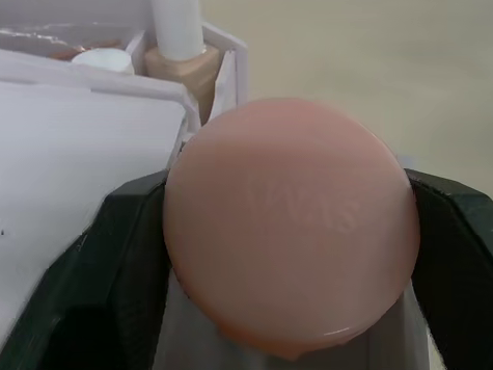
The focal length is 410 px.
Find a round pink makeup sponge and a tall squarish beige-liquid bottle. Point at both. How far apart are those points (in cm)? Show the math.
Round pink makeup sponge: pixel (291, 229), depth ≈ 8.2 cm
Tall squarish beige-liquid bottle: pixel (180, 57), depth ≈ 21.6 cm
Offset across the image ≈ 7.8 cm
Depth offset = 21.6 − 8.2 = 13.4 cm
Total distance = √(offset across the image² + depth offset²) = √(7.8² + 13.4²) = 15.5 cm
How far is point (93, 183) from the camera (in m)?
0.107
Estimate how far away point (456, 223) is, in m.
0.072
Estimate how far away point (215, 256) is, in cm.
8.1
